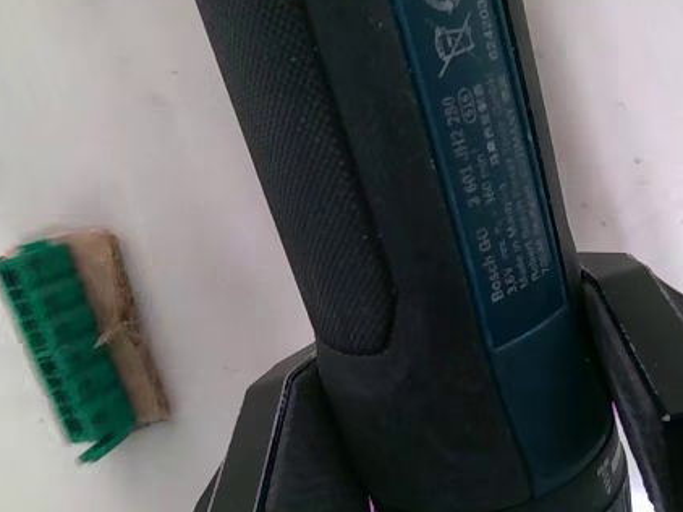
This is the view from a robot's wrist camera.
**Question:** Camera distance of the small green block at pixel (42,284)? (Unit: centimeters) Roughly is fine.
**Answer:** About 13 cm

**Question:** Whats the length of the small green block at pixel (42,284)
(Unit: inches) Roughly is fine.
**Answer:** About 2 in

